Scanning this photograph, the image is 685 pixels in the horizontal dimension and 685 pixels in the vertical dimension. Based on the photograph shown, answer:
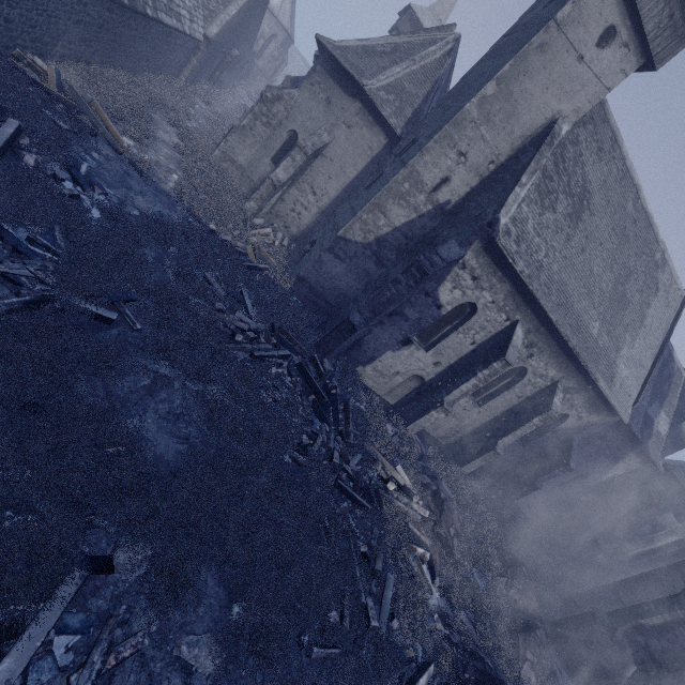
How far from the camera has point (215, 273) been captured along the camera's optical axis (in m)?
10.5

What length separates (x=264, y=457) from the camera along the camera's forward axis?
25.0 ft

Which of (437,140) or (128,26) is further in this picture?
(128,26)

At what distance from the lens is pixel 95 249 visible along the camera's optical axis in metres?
7.25

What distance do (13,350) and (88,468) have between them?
206cm

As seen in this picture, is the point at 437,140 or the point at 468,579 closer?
the point at 468,579

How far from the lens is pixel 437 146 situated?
1166 cm

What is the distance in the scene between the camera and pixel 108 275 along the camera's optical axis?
7.34m

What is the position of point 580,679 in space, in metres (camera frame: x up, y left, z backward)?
(-11.49, -8.13, -11.70)

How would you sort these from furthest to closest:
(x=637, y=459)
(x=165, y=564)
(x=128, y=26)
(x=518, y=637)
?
(x=637, y=459), (x=128, y=26), (x=518, y=637), (x=165, y=564)

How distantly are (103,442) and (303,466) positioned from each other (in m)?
4.44

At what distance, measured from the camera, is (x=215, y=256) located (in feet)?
35.9

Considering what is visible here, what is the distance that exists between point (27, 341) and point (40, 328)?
343 millimetres

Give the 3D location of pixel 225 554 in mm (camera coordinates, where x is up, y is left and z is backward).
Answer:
(-3482, 1921, -5613)

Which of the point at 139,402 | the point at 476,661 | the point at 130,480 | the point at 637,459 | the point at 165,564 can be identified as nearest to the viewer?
the point at 165,564

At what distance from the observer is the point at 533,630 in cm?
1076

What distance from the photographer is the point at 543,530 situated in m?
21.0

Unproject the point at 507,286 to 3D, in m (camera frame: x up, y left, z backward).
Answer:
(2.00, -5.89, -12.20)

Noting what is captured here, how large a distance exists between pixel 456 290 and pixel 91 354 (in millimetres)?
10664

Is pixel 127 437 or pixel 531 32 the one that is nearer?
pixel 127 437

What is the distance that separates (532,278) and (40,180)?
13.6 m

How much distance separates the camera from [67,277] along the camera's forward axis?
657cm

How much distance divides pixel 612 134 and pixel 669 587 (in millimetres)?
17513
